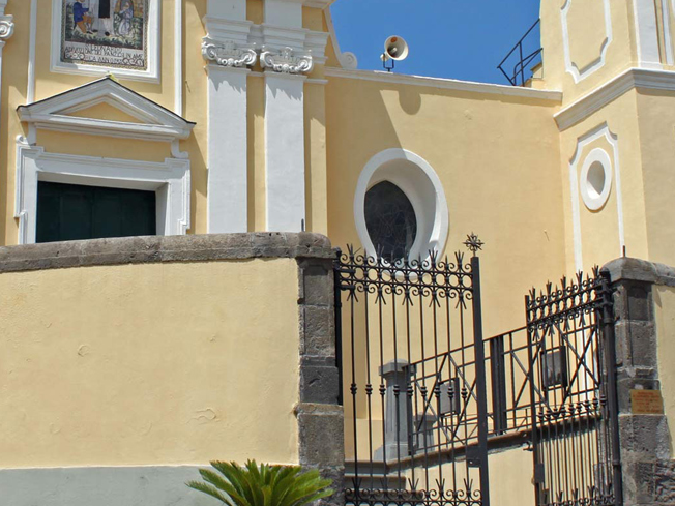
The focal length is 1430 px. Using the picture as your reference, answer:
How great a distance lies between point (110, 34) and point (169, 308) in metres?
8.31

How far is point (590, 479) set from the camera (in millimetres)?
10460

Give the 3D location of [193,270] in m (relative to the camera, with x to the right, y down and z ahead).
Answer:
(-0.94, 0.11, 9.29)

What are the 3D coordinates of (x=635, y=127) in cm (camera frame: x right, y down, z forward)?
(357, -150, 1754)

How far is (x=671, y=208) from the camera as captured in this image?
17.4 metres

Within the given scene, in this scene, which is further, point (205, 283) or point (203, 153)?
point (203, 153)

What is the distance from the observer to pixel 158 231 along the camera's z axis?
1649 centimetres

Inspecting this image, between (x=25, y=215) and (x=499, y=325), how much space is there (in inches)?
235

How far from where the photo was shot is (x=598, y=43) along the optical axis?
1847 cm

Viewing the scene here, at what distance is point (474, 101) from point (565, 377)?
8404 millimetres

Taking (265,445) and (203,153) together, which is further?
(203,153)

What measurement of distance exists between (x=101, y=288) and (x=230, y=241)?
891 millimetres

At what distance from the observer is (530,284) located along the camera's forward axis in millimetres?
18205

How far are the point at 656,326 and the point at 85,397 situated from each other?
4208 millimetres

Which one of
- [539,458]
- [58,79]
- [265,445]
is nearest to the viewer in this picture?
[265,445]

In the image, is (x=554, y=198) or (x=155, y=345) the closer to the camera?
(x=155, y=345)

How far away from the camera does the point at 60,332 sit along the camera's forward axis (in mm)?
9196

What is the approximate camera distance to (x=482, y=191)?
18244 millimetres

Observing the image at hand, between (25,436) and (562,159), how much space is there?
36.7 feet

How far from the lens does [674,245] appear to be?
1731 centimetres

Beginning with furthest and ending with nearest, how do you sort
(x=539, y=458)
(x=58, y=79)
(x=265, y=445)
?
(x=58, y=79)
(x=539, y=458)
(x=265, y=445)

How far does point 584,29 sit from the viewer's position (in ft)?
61.8

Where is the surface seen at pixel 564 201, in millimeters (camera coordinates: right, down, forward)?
(2921, -664, 18698)
